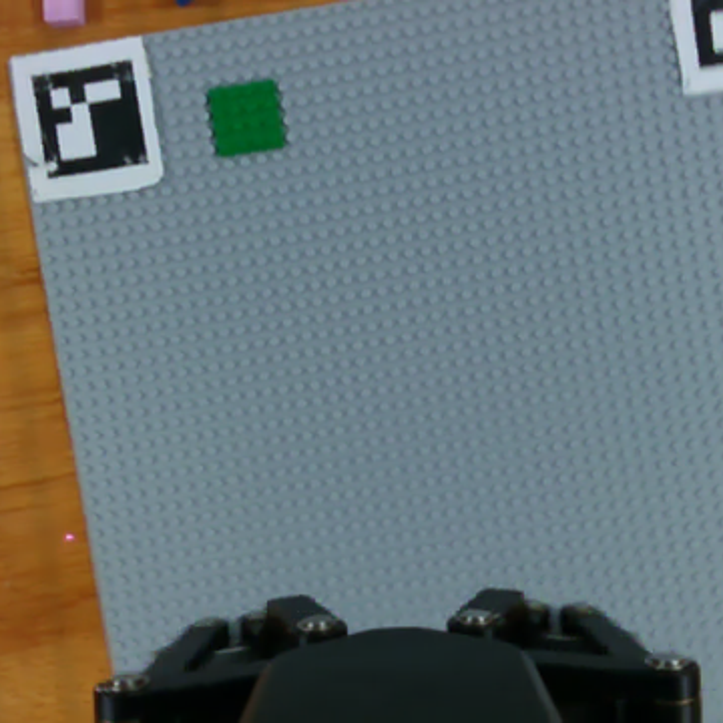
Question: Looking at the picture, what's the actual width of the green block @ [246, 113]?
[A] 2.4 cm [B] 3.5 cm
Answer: [B] 3.5 cm

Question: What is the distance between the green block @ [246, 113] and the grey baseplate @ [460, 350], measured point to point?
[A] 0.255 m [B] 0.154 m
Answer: [B] 0.154 m

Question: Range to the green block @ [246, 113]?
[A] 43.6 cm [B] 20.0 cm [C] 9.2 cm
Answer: [A] 43.6 cm

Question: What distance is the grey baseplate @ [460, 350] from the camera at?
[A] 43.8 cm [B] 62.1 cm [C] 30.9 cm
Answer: [A] 43.8 cm

